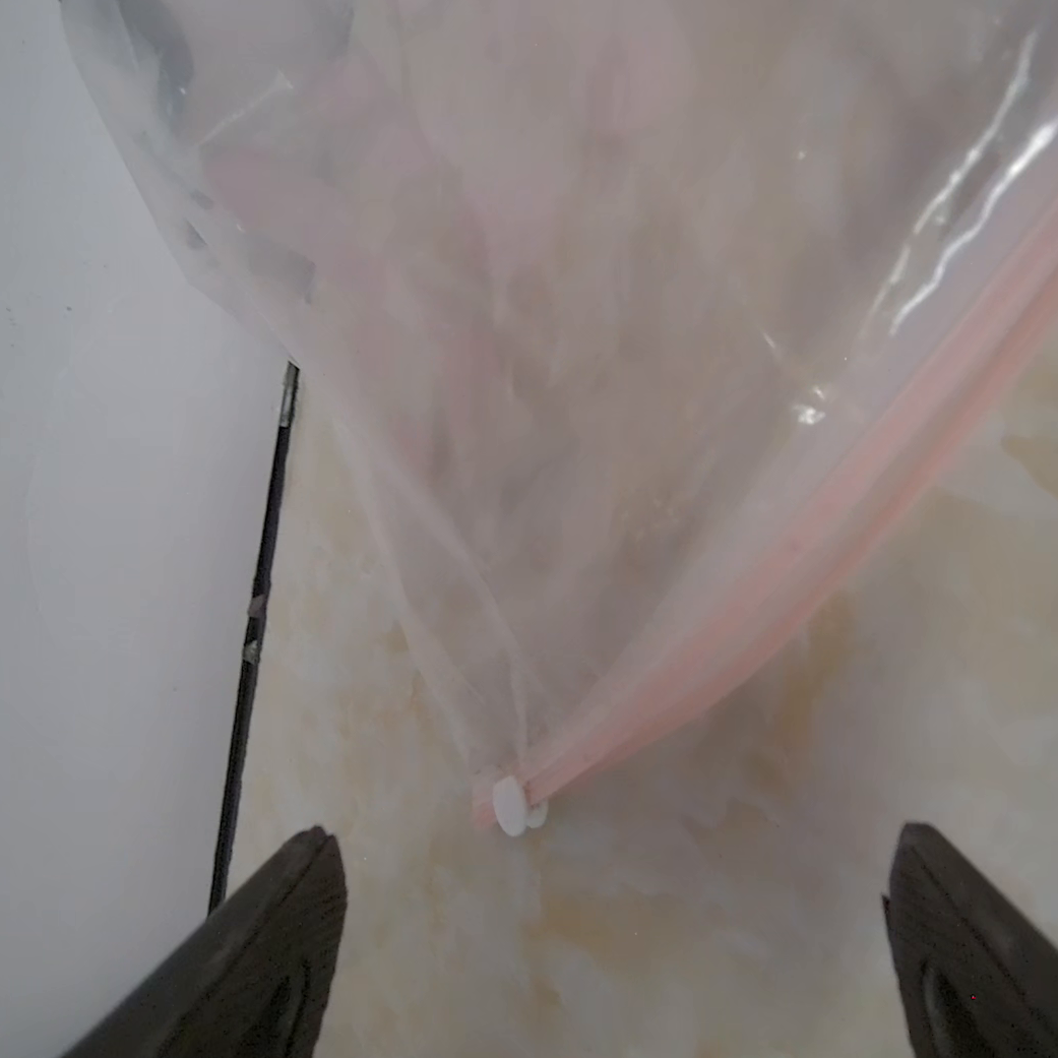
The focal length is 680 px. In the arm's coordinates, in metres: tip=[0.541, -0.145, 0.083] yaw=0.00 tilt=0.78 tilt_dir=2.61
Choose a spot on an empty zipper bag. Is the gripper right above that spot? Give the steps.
Empty zipper bag: pixel (624, 270)
Going straight down, the gripper lands at: (805, 713)
Gap right in the picture: about -0.047 m
Gap up in the picture: about 0.091 m
Picture right, in the arm's axes = (cos(yaw), sin(yaw)) = (cos(0.00), sin(0.00)) = (1.000, 0.000)
Picture up, in the arm's axes = (-sin(yaw), cos(yaw)) = (0.000, 1.000)
Move = gap right * picture right + gap up * picture up = -0.047 * (1.000, 0.000) + 0.091 * (0.000, 1.000) = (-0.047, 0.091) m
Target = tip + move = (0.541, -0.145) + (-0.047, 0.091) = (0.494, -0.054) m
Length of the move = sqrt((-0.047)^2 + 0.091^2) = 0.102 m
Lined up (within 0.02 m)? 0.102 >= 0.02, so no
